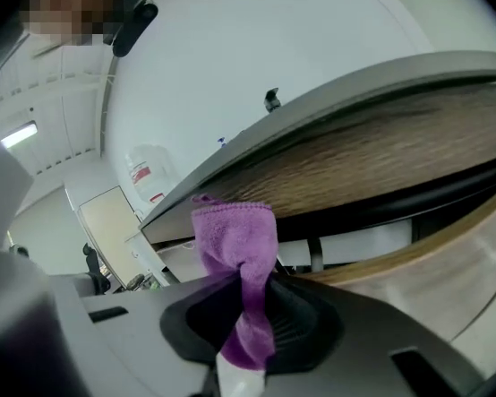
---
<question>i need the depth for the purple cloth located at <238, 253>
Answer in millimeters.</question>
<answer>about 93 millimetres</answer>
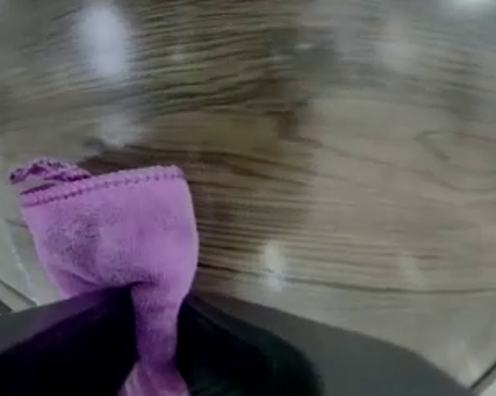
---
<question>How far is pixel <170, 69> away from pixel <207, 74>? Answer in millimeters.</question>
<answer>about 12 millimetres</answer>
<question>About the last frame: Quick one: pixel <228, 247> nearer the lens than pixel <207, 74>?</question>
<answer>no</answer>
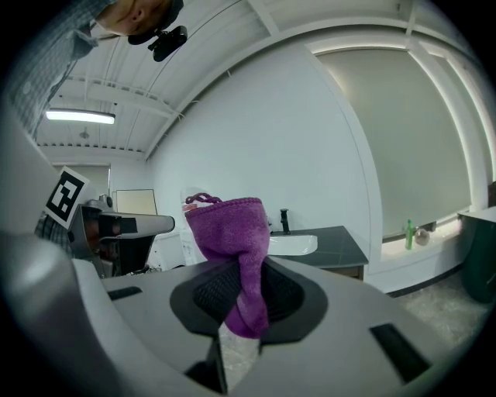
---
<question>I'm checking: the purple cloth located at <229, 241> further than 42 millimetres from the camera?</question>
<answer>yes</answer>
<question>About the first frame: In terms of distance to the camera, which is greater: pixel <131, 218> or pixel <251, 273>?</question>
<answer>pixel <131, 218></answer>
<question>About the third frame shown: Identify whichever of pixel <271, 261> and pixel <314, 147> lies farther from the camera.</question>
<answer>pixel <314, 147></answer>
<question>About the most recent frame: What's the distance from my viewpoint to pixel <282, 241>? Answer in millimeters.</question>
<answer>about 784 millimetres</answer>
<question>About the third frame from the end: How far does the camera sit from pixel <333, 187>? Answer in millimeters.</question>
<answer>about 79 millimetres</answer>
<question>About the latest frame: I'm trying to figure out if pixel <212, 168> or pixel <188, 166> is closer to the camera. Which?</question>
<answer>pixel <212, 168></answer>
